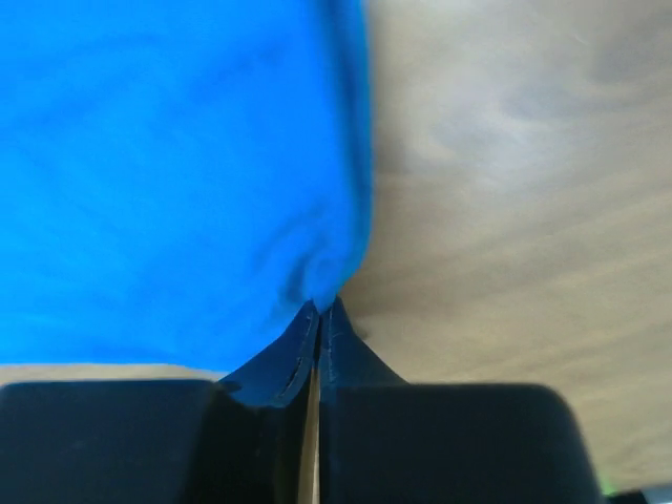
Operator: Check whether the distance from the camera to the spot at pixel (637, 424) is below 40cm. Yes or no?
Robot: yes
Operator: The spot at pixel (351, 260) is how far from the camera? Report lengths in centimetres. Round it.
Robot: I'd say 14cm.
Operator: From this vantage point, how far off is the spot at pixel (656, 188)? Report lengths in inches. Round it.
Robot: Approximately 5in.
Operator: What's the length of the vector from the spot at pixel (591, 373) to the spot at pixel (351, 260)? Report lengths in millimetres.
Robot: Around 101mm.
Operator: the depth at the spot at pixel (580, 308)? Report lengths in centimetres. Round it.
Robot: The spot at pixel (580, 308) sits about 14cm away.
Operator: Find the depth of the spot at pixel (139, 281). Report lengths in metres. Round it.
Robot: About 0.14m from the camera.
